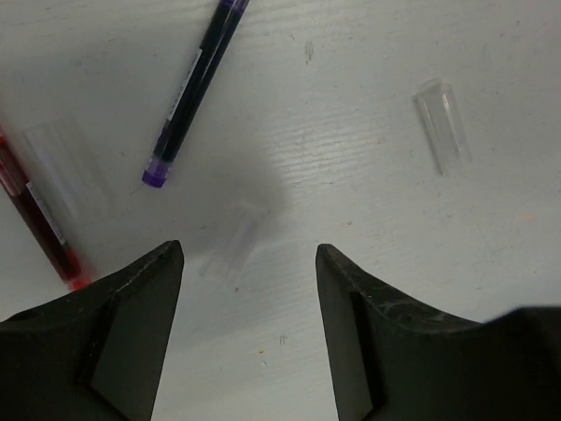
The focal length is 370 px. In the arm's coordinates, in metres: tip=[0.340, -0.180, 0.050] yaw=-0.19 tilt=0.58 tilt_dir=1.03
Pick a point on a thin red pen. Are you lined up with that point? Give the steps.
Thin red pen: at (1, 159)
Where the gripper would land: (236, 224)
Offset right in the picture ≈ -0.093 m
Offset up in the picture ≈ 0.037 m
Picture right, in the arm's axes = (cos(yaw), sin(yaw)) = (cos(-0.19), sin(-0.19)) = (0.982, -0.189)
Picture up, in the arm's axes = (-sin(yaw), cos(yaw)) = (0.189, 0.982)
Move = offset right × picture right + offset up × picture up = -0.093 × (0.982, -0.189) + 0.037 × (0.189, 0.982) = (-0.084, 0.054) m
Goal = tip + move = (0.340, -0.180) + (-0.084, 0.054) = (0.256, -0.126) m
Length of the move = √((-0.084)² + 0.054²) = 0.100 m
Lined up (within 0.02 m)? 0.100 ≥ 0.02, so no
